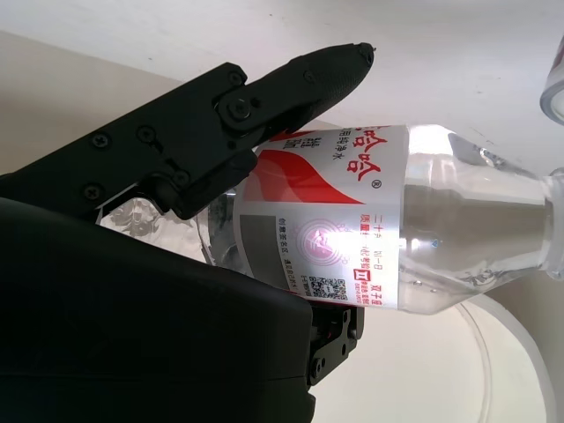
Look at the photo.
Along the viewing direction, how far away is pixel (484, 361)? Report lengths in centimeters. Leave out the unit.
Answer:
80.3
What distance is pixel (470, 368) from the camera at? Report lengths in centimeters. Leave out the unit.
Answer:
80.1
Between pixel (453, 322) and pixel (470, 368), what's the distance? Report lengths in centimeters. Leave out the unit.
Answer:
12.6
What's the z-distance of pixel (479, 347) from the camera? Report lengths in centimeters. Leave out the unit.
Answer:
79.9
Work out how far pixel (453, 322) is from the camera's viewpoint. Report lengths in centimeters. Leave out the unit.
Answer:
78.1
